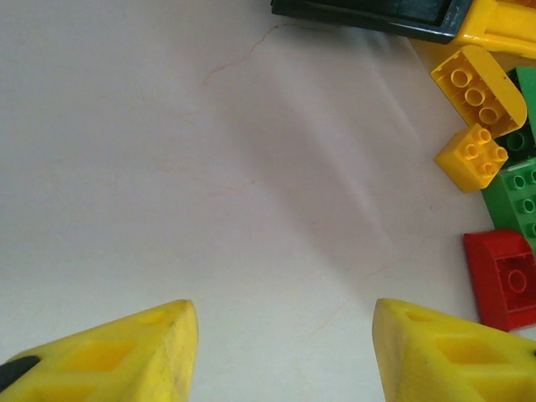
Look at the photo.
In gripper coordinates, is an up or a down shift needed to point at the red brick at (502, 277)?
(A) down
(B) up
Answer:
A
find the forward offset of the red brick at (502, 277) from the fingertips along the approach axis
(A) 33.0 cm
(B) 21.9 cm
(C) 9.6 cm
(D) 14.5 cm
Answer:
C
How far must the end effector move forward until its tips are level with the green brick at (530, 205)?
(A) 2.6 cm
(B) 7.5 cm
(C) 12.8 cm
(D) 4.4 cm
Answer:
C
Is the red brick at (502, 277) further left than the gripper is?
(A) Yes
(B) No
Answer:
B
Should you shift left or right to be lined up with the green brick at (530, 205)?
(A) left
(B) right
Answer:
B
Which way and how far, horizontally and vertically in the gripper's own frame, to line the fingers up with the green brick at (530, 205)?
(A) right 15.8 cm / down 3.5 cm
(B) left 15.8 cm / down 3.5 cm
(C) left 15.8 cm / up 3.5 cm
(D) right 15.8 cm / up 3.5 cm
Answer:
A
